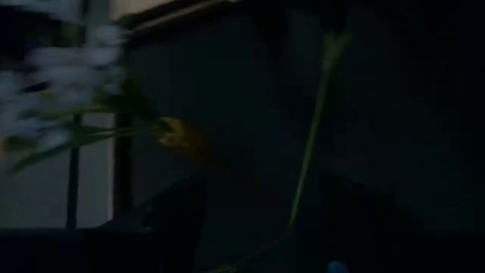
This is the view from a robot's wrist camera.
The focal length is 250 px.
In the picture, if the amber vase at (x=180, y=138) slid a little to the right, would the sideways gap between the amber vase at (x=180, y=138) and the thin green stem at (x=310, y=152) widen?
no

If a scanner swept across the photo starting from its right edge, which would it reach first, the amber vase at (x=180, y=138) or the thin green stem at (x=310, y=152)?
the thin green stem

